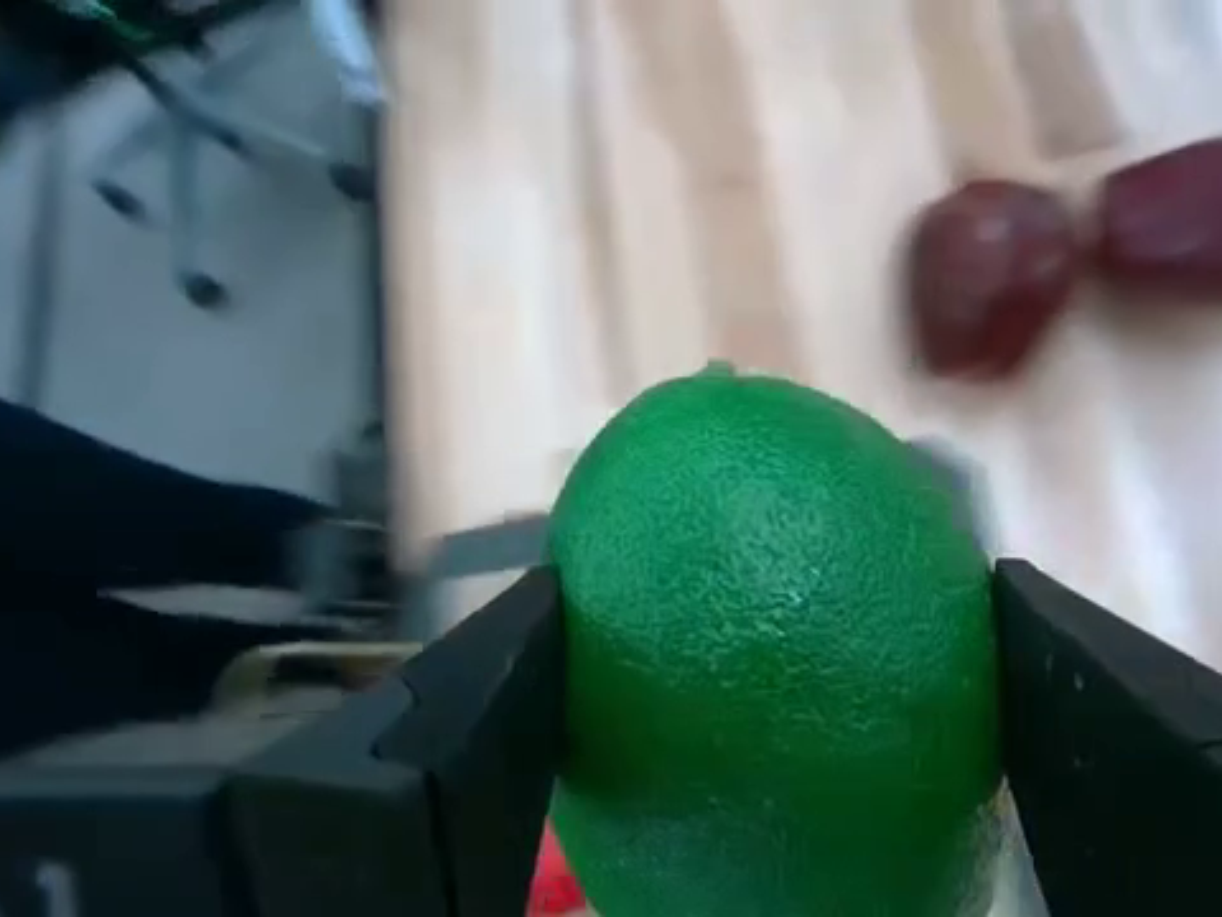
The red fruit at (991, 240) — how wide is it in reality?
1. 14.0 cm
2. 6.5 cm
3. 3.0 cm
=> 2
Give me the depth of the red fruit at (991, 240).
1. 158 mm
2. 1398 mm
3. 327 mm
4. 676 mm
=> 3
